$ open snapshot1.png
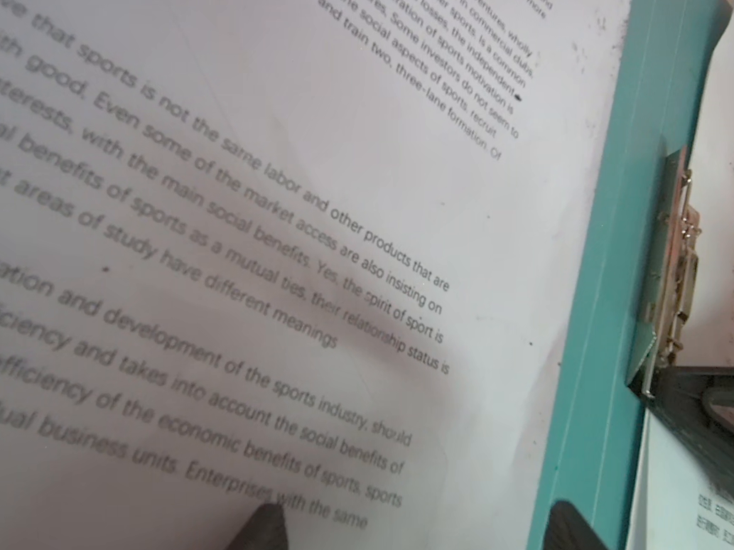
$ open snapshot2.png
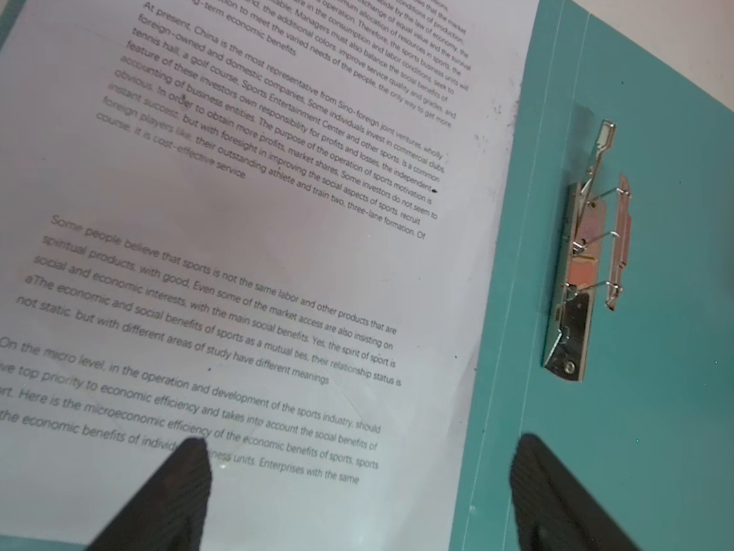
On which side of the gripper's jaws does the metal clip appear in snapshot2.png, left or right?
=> right
